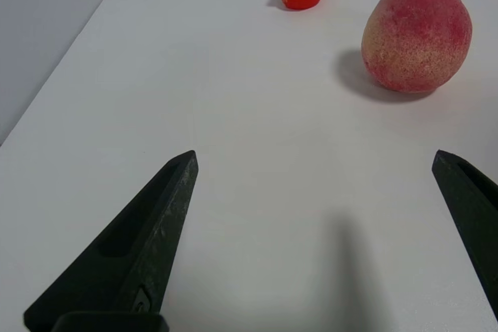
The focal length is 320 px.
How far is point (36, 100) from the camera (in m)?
0.310
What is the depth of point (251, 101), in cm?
27.1
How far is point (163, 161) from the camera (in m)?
0.241
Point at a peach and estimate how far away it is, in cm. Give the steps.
Position in the image: (416, 38)
Endpoints: (362, 39), (471, 39)
Span in pixels = 471 - 362 = 109 px
Physical span ≈ 7.3 cm
Distance from the camera = focal length × physical span / span in pixels = 320 × 7.3 / 109 = 21.4 cm
